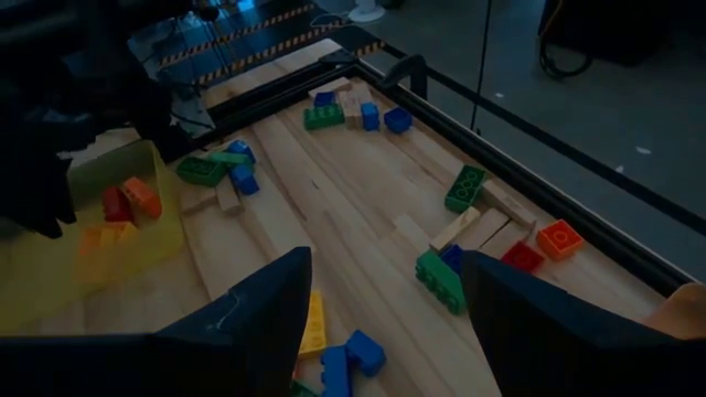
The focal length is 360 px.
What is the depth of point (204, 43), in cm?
285.3
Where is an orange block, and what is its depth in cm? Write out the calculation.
Pixel: (559, 242)
Opposite edges: (546, 253), (571, 228)
Span in the image = √((571 - 546)² + (253 - 228)²) = 35 px
Actual span ≈ 3.8 cm
Distance = focal length · actual span / span in the image = 360 · 3.8 / 35 = 39.1 cm
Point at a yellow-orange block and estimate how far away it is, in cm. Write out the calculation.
Pixel: (312, 346)
Opposite edges: (311, 356), (321, 302)
Span in the image = √((321 - 311)² + (356 - 302)²) = 55 px
Actual span ≈ 5.3 cm
Distance = focal length · actual span / span in the image = 360 · 5.3 / 55 = 34.7 cm
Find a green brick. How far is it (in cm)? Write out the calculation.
Pixel: (200, 171)
Opposite edges: (178, 167), (223, 176)
Span in the image = √((223 - 178)² + (176 - 167)²) = 46 px
Actual span ≈ 7.0 cm
Distance = focal length · actual span / span in the image = 360 · 7.0 / 46 = 54.8 cm
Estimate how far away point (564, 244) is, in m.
0.378
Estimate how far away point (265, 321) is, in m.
0.068
